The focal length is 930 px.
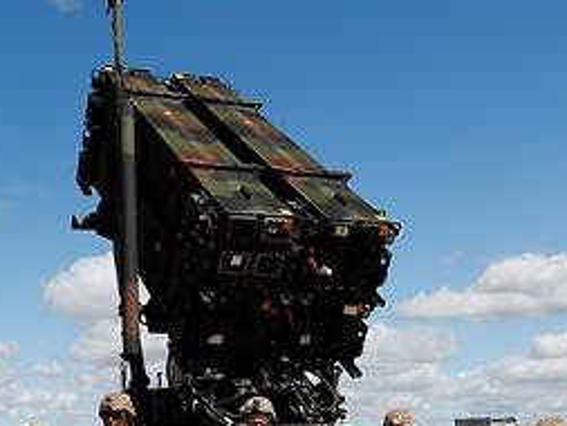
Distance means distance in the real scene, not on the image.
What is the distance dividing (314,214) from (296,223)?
0.41 metres

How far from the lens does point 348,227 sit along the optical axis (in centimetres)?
977

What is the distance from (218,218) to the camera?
360 inches

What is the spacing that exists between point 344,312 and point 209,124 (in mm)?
3092

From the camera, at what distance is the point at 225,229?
30.2 ft

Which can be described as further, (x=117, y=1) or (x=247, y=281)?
(x=117, y=1)

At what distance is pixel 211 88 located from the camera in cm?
1263

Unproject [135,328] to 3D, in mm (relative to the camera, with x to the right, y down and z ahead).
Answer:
(-1704, 1327, 10539)

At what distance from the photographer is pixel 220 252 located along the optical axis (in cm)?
931

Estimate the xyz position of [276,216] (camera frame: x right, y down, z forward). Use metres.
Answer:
(-0.08, 0.04, 9.35)

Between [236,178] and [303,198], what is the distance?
749mm

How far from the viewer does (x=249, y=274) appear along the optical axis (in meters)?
9.46

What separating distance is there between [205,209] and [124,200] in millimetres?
1646

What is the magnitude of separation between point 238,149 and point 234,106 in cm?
124

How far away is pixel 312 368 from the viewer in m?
10.4

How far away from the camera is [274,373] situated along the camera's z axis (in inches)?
404

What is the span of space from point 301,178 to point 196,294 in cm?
189

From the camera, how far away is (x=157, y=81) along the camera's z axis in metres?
12.1

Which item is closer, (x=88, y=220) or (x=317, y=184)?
(x=317, y=184)

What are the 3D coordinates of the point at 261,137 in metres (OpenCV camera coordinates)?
(-0.29, -0.91, 11.51)
